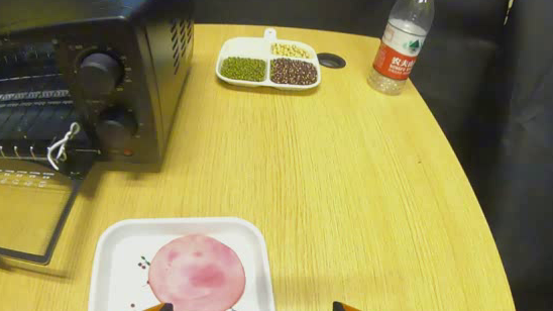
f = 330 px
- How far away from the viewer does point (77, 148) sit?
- Roughly 28.0 centimetres.
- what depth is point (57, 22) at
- Roughly 19.2 centimetres.
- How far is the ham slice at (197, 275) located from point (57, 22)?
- Roughly 26.1 centimetres.
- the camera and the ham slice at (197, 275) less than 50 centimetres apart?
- Yep.
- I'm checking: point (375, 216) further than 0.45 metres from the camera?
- Nope.
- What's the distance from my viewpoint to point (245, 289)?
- Roughly 23.4 centimetres.
